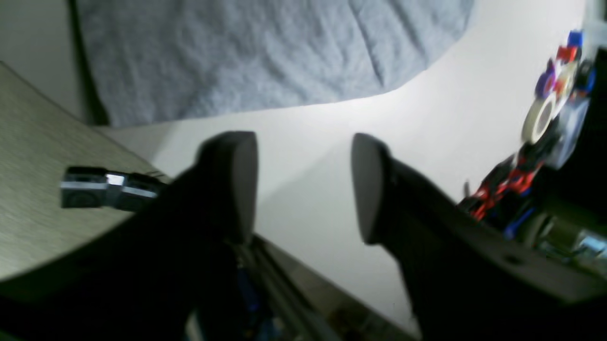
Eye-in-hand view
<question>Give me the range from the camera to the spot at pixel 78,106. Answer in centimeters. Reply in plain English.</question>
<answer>The camera is separated from the spot at pixel 78,106 by 14.3 centimeters.</answer>
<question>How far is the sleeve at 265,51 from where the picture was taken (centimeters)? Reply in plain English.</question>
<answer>Along the camera's viewing axis, the sleeve at 265,51 is 19.7 centimeters out.</answer>
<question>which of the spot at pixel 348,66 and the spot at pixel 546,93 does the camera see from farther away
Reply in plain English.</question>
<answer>Between the spot at pixel 348,66 and the spot at pixel 546,93, the more distant from the lens is the spot at pixel 546,93.</answer>
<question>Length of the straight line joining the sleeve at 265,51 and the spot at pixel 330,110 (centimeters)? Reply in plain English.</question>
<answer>The estimated distance from the spot at pixel 330,110 to the sleeve at 265,51 is 9.0 centimeters.</answer>
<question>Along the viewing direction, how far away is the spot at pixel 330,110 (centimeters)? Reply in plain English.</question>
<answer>The camera sees the spot at pixel 330,110 at a depth of 26.1 centimeters.</answer>
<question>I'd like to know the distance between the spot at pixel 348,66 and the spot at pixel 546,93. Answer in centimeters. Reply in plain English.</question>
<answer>The 3D distance between the spot at pixel 348,66 and the spot at pixel 546,93 comes to 60.7 centimeters.</answer>
